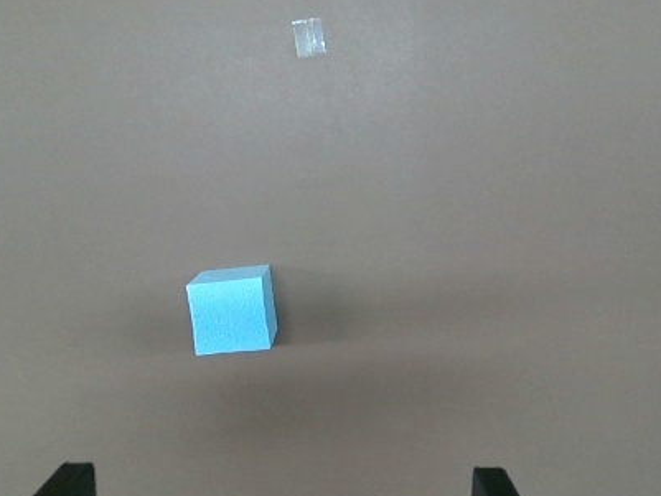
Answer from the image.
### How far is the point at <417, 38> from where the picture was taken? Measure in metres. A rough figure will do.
0.53 m

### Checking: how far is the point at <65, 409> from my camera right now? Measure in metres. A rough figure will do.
0.58 m

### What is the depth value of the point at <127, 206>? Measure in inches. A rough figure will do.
22 in

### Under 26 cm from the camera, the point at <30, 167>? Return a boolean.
false

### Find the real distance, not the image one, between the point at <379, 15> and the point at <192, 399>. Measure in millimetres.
371 mm

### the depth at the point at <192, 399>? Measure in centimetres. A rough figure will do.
57 cm

